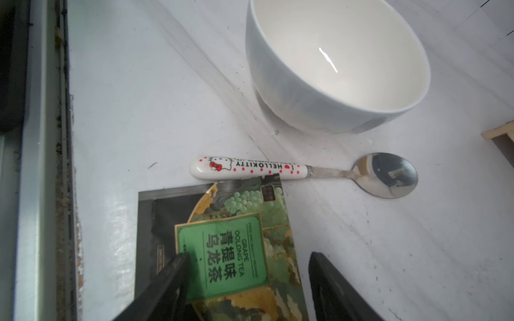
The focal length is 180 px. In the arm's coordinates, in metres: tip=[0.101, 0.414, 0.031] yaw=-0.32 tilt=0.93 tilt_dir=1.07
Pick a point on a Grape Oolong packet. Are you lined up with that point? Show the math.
Grape Oolong packet: pixel (222, 236)
Where the gripper would land, going straight down: (248, 262)
Error right in the picture ≈ -0.015 m
Error up in the picture ≈ 0.012 m
Picture right, in the arm's axes = (cos(yaw), sin(yaw)) = (cos(-0.32), sin(-0.32)) = (0.949, -0.315)
Picture up, in the arm's axes = (-sin(yaw), cos(yaw)) = (0.315, 0.949)
Move = error right × picture right + error up × picture up = -0.015 × (0.949, -0.315) + 0.012 × (0.315, 0.949) = (-0.010, 0.016) m
Goal = tip + move = (0.101, 0.414) + (-0.010, 0.016) = (0.091, 0.430) m
Distance to move = √((-0.010)² + 0.016²) = 0.019 m
Lined up (within 0.02 m)? 0.019 < 0.02, so yes
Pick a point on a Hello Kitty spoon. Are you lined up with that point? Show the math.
Hello Kitty spoon: pixel (249, 167)
Where the gripper would land, going straight down: (248, 262)
Error right in the picture ≈ -0.001 m
Error up in the picture ≈ 0.052 m
Picture right, in the arm's axes = (cos(yaw), sin(yaw)) = (cos(-0.32), sin(-0.32)) = (0.949, -0.315)
Picture up, in the arm's axes = (-sin(yaw), cos(yaw)) = (0.315, 0.949)
Move = error right × picture right + error up × picture up = -0.001 × (0.949, -0.315) + 0.052 × (0.315, 0.949) = (0.015, 0.050) m
Goal = tip + move = (0.101, 0.414) + (0.015, 0.050) = (0.116, 0.464) m
Distance to move = √(0.015² + 0.050²) = 0.052 m
Lined up (within 0.02 m)? 0.052 ≥ 0.02, so no
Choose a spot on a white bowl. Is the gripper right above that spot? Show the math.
White bowl: pixel (278, 97)
Where the gripper would land, going straight down: (248, 262)
Error right in the picture ≈ 0.007 m
Error up in the picture ≈ 0.079 m
Picture right, in the arm's axes = (cos(yaw), sin(yaw)) = (cos(-0.32), sin(-0.32)) = (0.949, -0.315)
Picture up, in the arm's axes = (-sin(yaw), cos(yaw)) = (0.315, 0.949)
Move = error right × picture right + error up × picture up = 0.007 × (0.949, -0.315) + 0.079 × (0.315, 0.949) = (0.032, 0.073) m
Goal = tip + move = (0.101, 0.414) + (0.032, 0.073) = (0.133, 0.487) m
Distance to move = √(0.032² + 0.073²) = 0.080 m
Lined up (within 0.02 m)? 0.080 ≥ 0.02, so no
